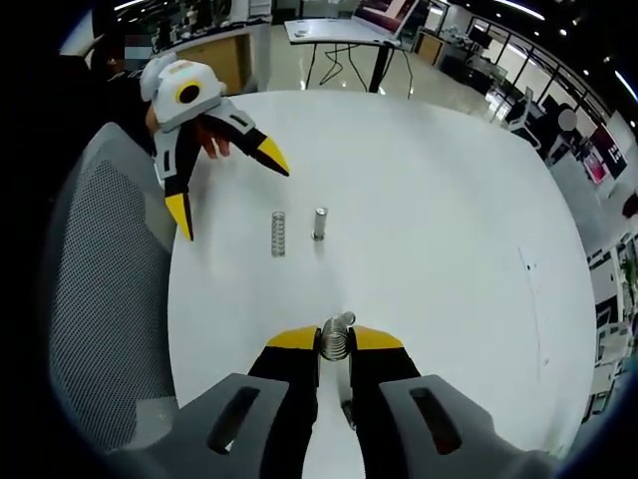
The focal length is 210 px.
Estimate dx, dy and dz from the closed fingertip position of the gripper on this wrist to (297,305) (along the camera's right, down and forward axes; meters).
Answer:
(-0.035, 0.013, 0.090)

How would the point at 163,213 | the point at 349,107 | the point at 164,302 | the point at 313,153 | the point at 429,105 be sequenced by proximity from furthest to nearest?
the point at 429,105
the point at 349,107
the point at 313,153
the point at 163,213
the point at 164,302

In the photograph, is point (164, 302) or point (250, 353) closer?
point (250, 353)

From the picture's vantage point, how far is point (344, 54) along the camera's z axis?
2272 millimetres

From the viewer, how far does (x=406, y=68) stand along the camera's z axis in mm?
2538

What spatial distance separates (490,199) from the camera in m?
0.327

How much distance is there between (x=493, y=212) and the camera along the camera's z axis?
31.2 centimetres

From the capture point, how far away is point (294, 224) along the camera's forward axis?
0.260 metres

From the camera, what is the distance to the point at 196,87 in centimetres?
13.6

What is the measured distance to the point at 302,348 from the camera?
8.2 centimetres

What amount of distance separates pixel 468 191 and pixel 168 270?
0.516 metres

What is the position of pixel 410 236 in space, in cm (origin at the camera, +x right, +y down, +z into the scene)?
(11.2, 0.0, 26.7)

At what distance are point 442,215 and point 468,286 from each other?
11.6 cm

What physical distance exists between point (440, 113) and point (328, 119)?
340mm

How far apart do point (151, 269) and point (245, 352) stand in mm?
172

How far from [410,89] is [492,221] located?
276.0 cm

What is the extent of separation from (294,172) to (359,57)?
3.465 metres

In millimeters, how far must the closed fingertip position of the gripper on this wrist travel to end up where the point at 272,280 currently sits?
119

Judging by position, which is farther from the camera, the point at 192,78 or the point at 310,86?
the point at 310,86

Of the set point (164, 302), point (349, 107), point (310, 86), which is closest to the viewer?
point (164, 302)

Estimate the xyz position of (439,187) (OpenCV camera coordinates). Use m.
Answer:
(0.191, -0.083, 0.316)

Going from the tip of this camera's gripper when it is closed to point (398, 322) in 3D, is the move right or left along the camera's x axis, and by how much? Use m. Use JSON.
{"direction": "right", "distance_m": 0.077}

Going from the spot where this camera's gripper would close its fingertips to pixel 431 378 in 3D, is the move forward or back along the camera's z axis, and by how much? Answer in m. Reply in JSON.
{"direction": "back", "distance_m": 0.073}

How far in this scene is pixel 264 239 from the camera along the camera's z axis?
246 millimetres

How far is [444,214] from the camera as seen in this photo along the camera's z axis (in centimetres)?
29.2

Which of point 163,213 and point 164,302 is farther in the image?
point 163,213

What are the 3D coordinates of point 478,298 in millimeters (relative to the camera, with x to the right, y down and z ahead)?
(215, 89, 234)
